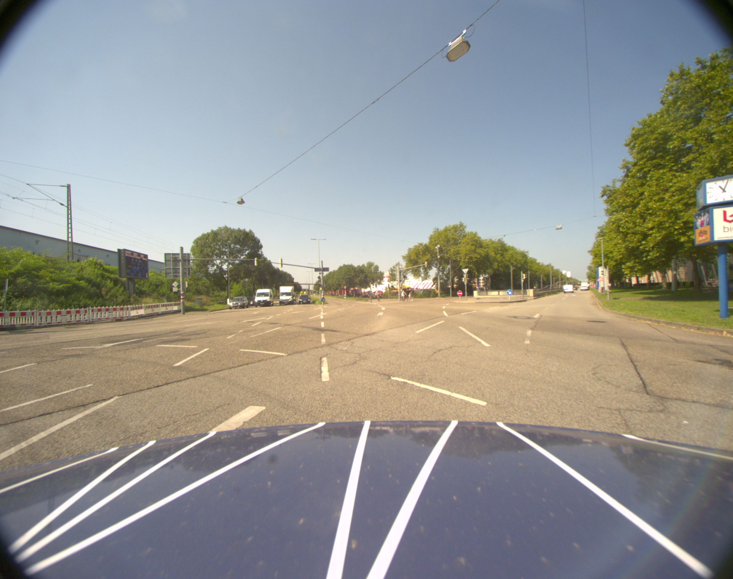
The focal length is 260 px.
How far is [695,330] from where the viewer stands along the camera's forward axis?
8.59m

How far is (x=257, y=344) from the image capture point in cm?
775

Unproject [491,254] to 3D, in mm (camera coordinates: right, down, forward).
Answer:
(30920, -9366, 64520)

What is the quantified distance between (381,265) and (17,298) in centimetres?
5936

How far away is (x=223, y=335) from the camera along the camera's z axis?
966 cm

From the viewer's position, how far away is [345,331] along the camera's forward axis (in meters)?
9.57

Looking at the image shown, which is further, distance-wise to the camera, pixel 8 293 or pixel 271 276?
pixel 271 276

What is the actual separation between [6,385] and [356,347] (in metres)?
6.93

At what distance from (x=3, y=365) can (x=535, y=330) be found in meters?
15.5

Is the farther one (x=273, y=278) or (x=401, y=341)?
(x=273, y=278)

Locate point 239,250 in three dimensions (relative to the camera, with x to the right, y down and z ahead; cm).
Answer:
(-2035, -659, 4094)

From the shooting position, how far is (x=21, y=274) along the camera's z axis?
59.3ft

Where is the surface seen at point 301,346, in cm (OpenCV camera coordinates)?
(-189, 155, 736)

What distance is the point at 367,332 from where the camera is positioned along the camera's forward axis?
9.32 m

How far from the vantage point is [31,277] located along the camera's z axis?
61.1ft

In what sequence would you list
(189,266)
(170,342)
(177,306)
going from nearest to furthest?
1. (170,342)
2. (189,266)
3. (177,306)

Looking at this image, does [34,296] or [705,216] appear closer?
[705,216]

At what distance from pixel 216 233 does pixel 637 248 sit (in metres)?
51.0

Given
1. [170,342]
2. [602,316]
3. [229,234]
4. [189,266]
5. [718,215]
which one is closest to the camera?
[170,342]

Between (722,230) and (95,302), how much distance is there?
120 feet

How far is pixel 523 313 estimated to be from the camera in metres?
15.2

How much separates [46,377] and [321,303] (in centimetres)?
3443

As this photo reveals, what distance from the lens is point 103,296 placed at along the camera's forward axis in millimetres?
22735
